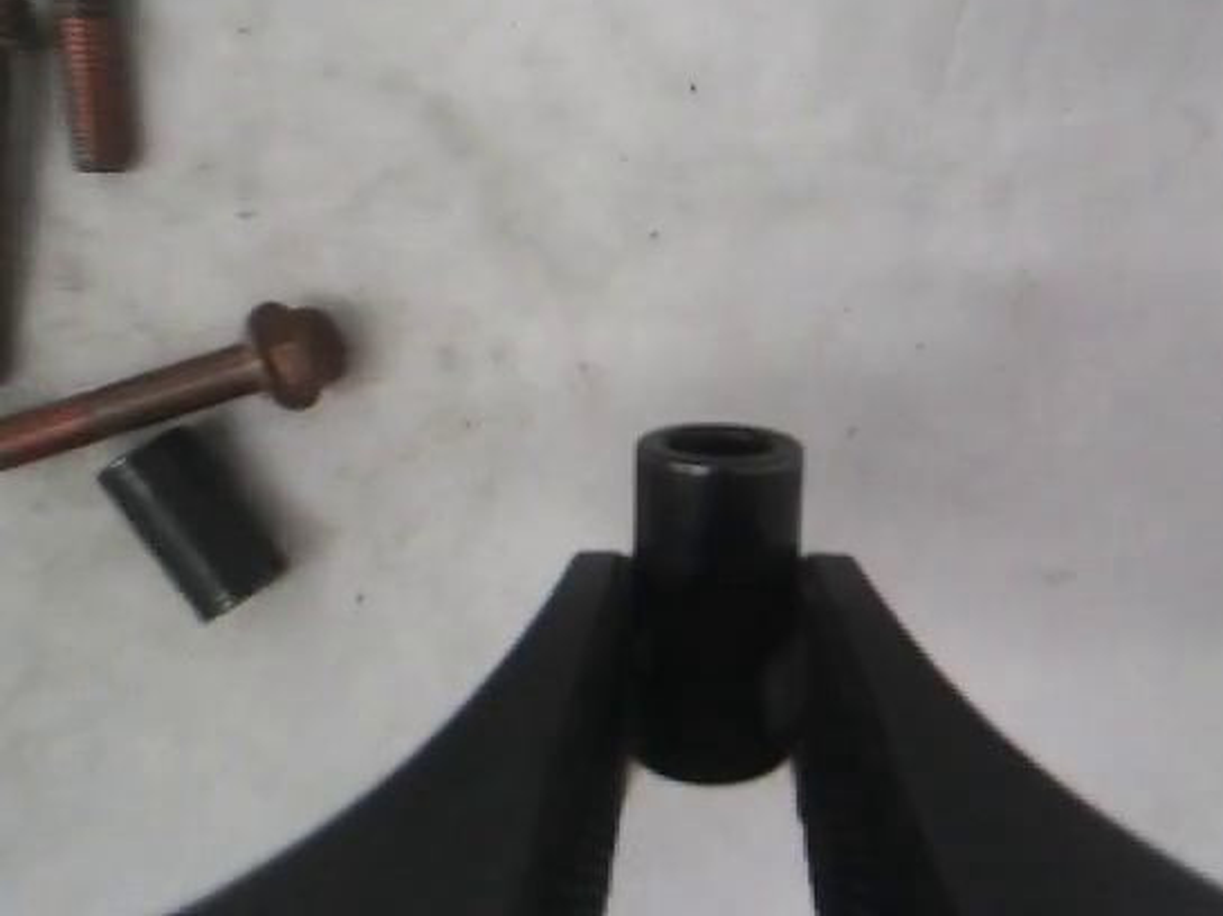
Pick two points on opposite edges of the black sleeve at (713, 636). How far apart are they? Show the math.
True size ≈ 3.6 cm
Edge pixels: (710, 783), (719, 426)
Apparent size = sqrt((719 - 710)^2 + (783 - 426)^2) = 357 px
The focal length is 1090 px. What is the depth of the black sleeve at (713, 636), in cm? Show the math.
Depth = focal length * true size / apparent size = 1090 * 3.6 / 357 = 11.0 cm
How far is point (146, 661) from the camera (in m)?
0.22
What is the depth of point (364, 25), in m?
0.20
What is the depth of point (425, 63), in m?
0.20
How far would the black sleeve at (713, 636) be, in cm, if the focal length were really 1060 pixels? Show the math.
Depth = focal length * true size / apparent size = 1060 * 3.6 / 357 = 10.7 cm
